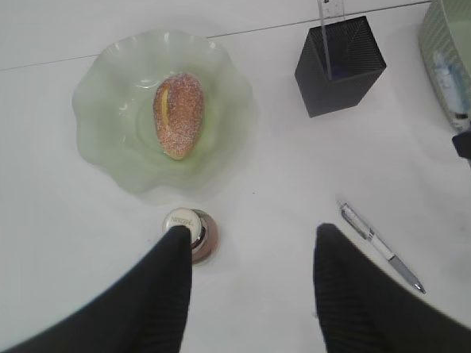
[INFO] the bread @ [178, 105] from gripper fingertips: 14.6 inches
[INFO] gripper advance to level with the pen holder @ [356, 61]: 16.6 inches
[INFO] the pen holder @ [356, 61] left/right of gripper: right
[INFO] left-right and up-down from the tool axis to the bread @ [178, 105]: 3.4 inches to the left, then 1.8 inches down
